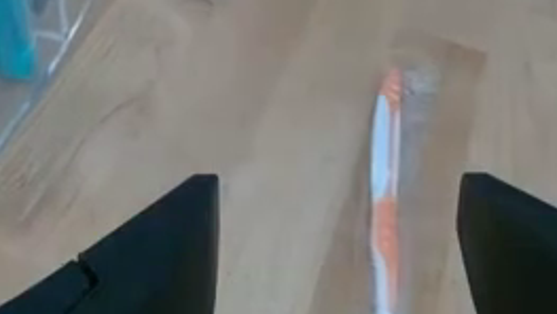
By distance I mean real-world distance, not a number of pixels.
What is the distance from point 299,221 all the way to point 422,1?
15.9cm

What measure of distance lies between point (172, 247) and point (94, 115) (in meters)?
0.233

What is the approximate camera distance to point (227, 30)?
0.341 metres

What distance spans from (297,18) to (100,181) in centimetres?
13.6

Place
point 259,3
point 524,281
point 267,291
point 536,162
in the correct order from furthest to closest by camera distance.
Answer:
point 259,3 → point 536,162 → point 267,291 → point 524,281

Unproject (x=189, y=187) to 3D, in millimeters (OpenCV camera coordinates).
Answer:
(-13, 4, 103)

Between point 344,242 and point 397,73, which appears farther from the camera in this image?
point 397,73

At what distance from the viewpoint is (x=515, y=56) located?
362 mm

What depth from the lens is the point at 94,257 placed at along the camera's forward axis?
78mm

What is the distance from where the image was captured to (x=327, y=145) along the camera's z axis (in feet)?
1.022

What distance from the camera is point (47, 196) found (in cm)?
27.7

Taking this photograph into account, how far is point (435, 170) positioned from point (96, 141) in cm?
15.0

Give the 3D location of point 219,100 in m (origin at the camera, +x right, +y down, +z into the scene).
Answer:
(-0.027, -0.026, 0.316)

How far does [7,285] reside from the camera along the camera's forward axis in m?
0.255

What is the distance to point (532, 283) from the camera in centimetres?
8.4

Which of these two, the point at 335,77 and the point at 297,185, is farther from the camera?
the point at 335,77

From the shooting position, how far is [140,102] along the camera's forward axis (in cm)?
30.9

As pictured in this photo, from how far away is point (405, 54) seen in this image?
1.152ft

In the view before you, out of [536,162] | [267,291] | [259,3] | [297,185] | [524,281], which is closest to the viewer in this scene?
[524,281]

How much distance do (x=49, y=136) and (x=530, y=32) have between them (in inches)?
10.11

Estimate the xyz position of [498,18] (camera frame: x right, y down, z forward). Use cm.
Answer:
(12.2, -7.7, 37.6)
